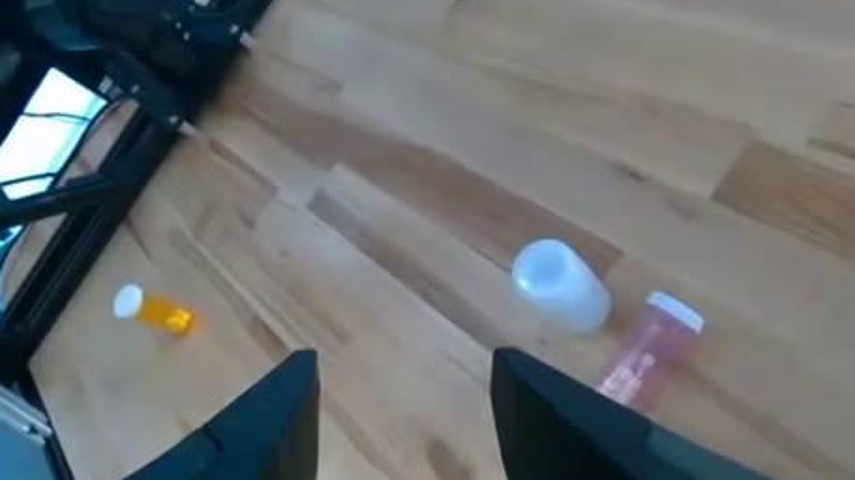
Operator: Quick check: width of the white bottle at (559,285)? No need to be exact.
Robot: Edge to edge, the white bottle at (559,285) spans 3 cm.
